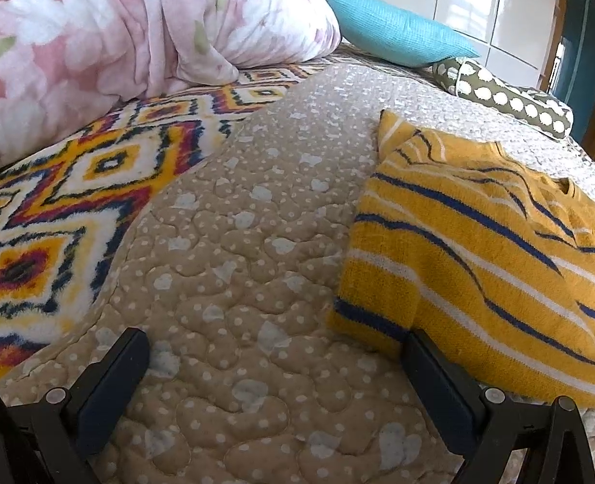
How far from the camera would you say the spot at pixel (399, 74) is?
Its depth is about 26.0 inches.
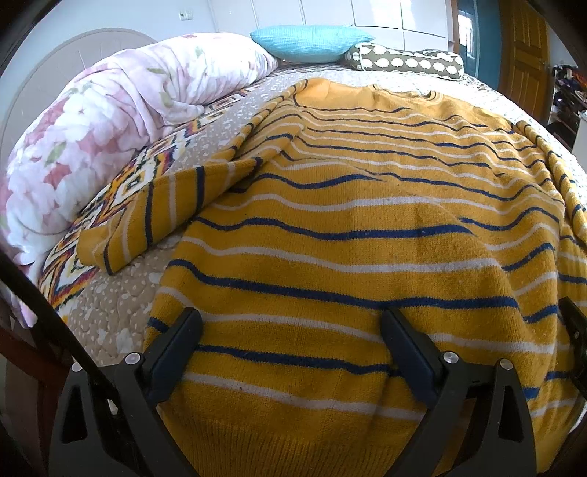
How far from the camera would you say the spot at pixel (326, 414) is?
Its depth is about 2.9 inches.
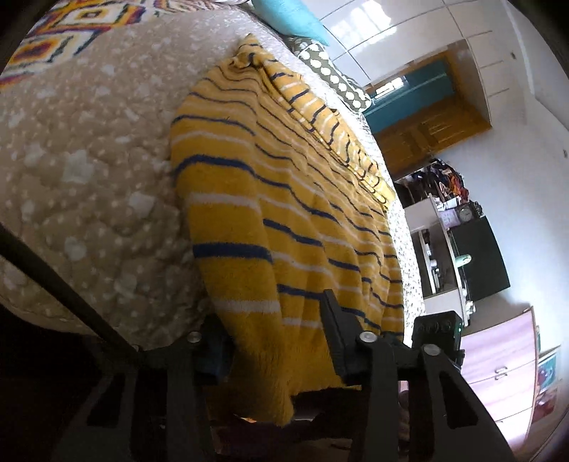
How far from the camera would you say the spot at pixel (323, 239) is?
Its depth is about 7.5 inches.
